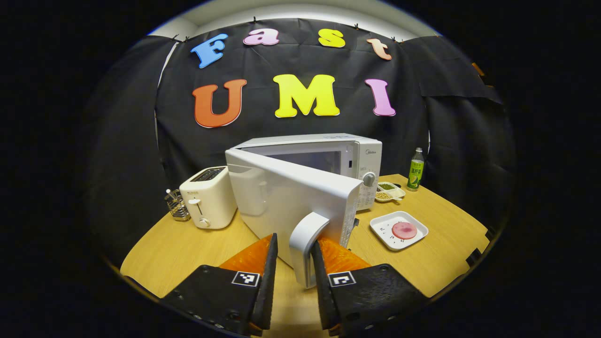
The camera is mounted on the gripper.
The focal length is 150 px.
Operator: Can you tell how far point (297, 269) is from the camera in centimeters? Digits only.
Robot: 13.5
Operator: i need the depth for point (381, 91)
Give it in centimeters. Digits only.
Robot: 73.8
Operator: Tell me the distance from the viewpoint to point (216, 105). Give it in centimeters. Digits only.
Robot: 65.5
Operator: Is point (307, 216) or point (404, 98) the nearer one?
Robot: point (307, 216)
